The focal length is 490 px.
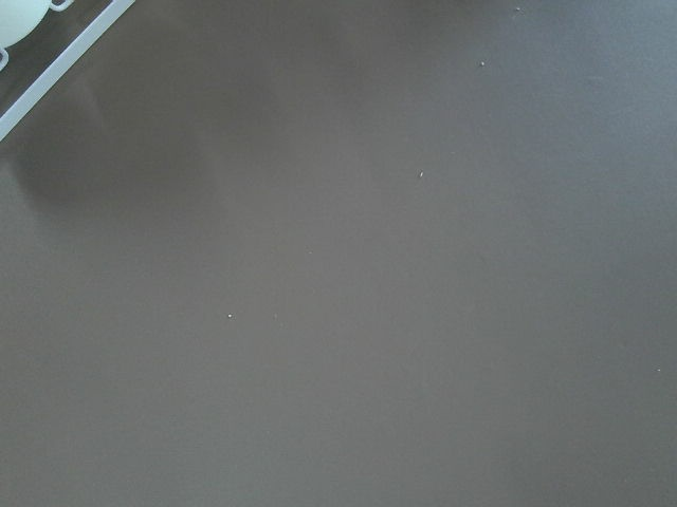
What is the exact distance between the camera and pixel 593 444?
1.110 ft

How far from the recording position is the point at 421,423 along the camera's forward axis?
334 millimetres

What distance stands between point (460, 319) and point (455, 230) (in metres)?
0.061

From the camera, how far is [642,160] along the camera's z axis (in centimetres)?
34.9

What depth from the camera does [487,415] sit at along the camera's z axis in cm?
33.6

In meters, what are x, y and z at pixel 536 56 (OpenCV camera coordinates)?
(0.141, -0.143, 0.350)

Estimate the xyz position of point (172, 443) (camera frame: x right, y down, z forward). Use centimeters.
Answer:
(-11.0, 12.4, 32.6)

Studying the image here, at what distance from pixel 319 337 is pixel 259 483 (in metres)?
0.104

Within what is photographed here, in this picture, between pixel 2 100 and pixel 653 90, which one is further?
pixel 653 90

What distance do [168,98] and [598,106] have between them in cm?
30.1

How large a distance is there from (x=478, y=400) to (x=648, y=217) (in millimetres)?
178

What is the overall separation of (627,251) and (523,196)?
0.275 ft

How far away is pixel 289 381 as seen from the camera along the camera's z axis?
331 millimetres

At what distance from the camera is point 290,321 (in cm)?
33.3

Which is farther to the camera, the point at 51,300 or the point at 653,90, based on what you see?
the point at 653,90

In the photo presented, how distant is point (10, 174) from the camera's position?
1.082ft

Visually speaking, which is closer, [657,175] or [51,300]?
[51,300]

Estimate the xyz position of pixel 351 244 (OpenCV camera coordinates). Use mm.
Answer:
(9, -8, 337)

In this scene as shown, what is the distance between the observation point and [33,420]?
32.3cm

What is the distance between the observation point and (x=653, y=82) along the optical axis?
35.2 centimetres

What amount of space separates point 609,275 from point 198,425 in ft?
0.986
